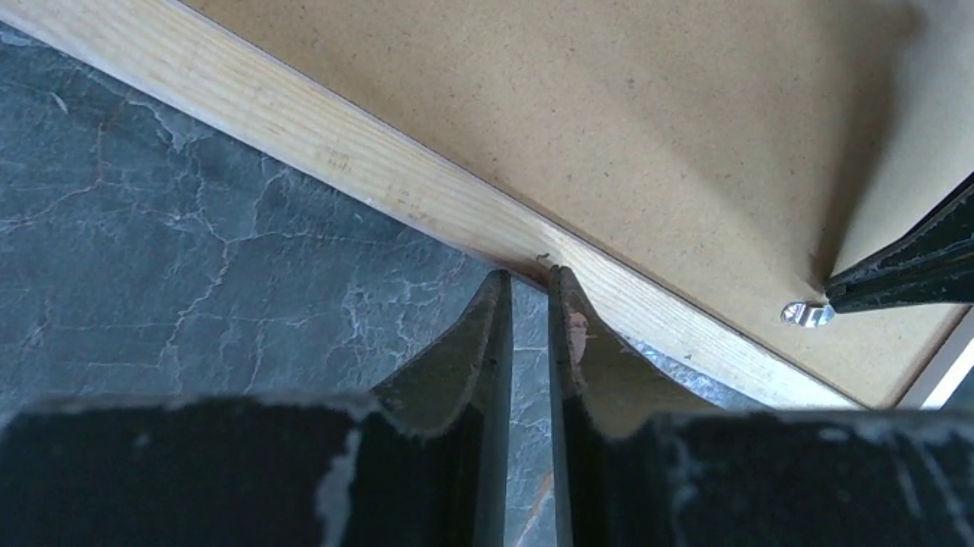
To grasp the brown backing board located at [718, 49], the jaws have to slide right.
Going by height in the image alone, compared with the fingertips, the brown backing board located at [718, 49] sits higher.
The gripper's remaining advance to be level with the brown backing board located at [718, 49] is 52 mm.
